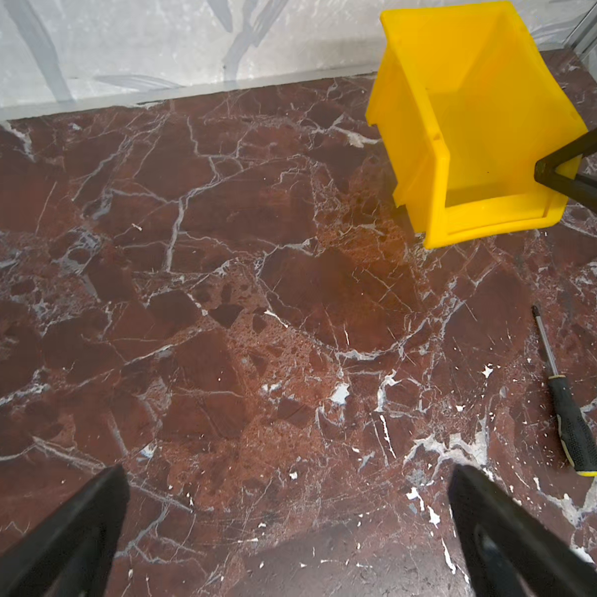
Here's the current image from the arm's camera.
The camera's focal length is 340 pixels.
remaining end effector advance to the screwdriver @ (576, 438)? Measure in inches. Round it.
Around 6in

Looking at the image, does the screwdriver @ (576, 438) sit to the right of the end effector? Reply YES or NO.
YES

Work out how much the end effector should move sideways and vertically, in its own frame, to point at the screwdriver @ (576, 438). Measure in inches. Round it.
11in right, then 6in down

